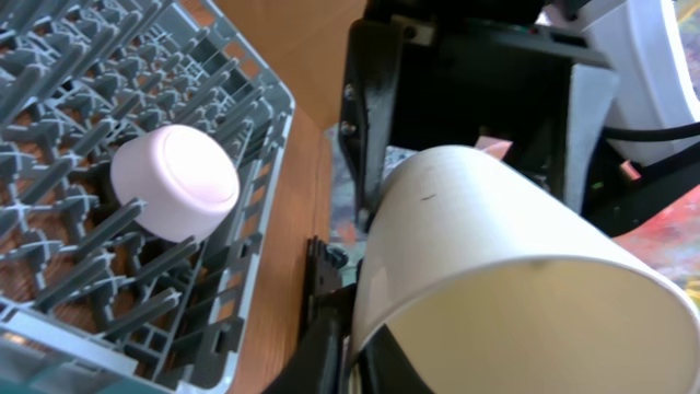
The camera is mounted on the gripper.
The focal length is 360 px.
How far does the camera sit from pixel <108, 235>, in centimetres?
about 28.8 centimetres
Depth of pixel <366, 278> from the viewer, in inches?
about 3.6 inches
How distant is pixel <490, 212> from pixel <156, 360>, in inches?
about 12.8 inches
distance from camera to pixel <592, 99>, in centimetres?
about 14.5 centimetres
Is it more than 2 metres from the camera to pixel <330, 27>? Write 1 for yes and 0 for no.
0
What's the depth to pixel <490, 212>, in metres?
about 0.082 metres
